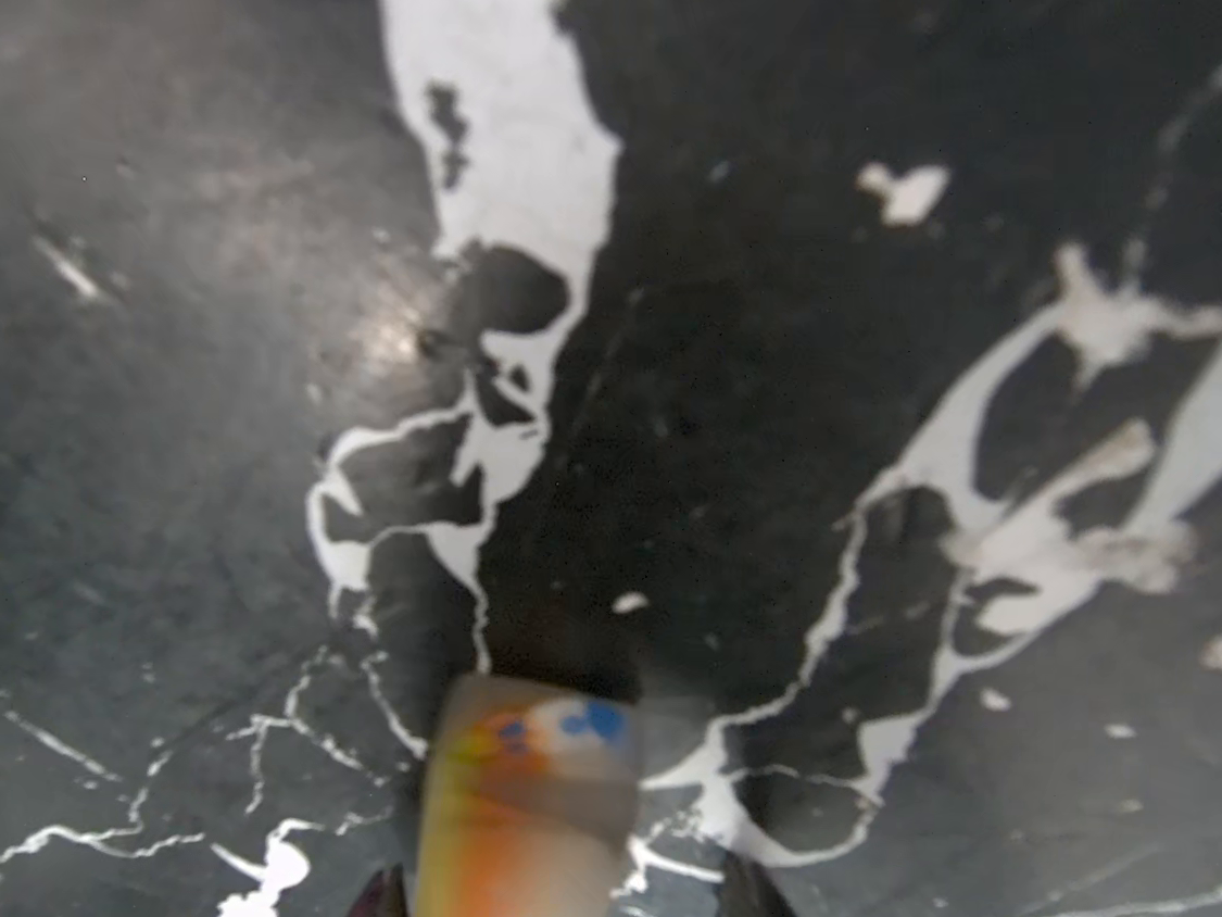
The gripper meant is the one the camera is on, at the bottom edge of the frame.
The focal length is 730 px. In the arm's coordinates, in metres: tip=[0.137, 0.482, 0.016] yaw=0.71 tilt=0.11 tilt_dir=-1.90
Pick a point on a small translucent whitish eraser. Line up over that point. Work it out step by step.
Small translucent whitish eraser: at (532, 756)
Where the gripper would land: (580, 885)
Gap right in the image ≈ -0.005 m
Gap up in the image ≈ 0.032 m
Image right, in the arm's axes = (cos(yaw), sin(yaw)) = (cos(0.71), sin(0.71)) = (0.758, 0.652)
Image up, in the arm's axes = (-sin(yaw), cos(yaw)) = (-0.652, 0.758)
Move = gap right · image right + gap up · image up = -0.005 · (0.758, 0.652) + 0.032 · (-0.652, 0.758) = (-0.025, 0.021) m
New position = tip + move = (0.137, 0.482) + (-0.025, 0.021) = (0.112, 0.503) m
Length of the move = √((-0.025)² + 0.021²) = 0.033 m
Already lined up (within 0.02 m)? 0.033 ≥ 0.02, so no
